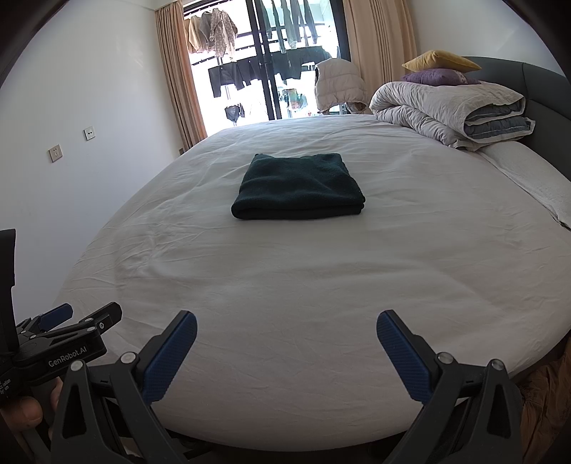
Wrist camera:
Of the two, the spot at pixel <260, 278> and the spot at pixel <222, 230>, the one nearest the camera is the spot at pixel <260, 278>.
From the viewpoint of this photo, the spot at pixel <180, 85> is 1.60 metres away.
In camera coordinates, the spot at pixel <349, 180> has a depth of 0.42 metres.
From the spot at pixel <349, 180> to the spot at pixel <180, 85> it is 2.27 metres.
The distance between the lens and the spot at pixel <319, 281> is 0.30 metres.
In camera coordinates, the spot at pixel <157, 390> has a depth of 0.06 metres.
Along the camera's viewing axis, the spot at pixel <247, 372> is 0.21 metres out.
